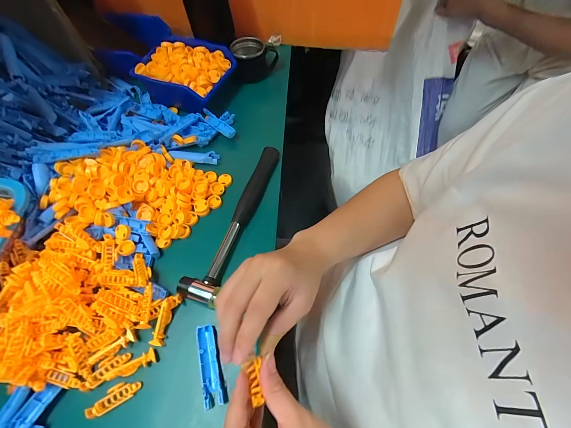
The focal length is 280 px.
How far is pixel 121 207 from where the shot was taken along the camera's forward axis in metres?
0.36

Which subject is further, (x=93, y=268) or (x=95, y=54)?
(x=95, y=54)

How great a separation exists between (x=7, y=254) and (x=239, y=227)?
278 mm

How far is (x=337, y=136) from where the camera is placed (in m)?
0.83

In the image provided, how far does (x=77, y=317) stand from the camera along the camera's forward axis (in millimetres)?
302

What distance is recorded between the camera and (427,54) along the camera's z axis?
2.362 ft

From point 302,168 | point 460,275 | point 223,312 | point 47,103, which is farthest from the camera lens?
point 302,168

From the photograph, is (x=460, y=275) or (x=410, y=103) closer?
(x=460, y=275)

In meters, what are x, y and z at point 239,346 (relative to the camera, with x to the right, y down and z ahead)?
(-0.038, 0.110, 0.234)

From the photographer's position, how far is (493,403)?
176 millimetres

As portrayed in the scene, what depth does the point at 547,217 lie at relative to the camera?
186 millimetres

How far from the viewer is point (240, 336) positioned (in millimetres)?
235

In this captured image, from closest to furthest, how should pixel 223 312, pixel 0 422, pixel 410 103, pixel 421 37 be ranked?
pixel 223 312 < pixel 0 422 < pixel 421 37 < pixel 410 103

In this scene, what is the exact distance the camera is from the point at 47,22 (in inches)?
17.04

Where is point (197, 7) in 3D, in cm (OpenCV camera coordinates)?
(-14.3, -33.6, 45.9)

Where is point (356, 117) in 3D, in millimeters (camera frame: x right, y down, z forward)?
(204, -279, 815)

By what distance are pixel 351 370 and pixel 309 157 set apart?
109.3 centimetres

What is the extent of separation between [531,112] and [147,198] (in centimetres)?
42.8

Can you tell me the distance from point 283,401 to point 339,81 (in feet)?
2.48

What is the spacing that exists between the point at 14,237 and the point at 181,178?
0.21m

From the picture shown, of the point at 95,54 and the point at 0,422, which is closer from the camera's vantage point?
the point at 0,422

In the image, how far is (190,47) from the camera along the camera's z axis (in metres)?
0.49

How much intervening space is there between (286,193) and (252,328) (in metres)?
0.97
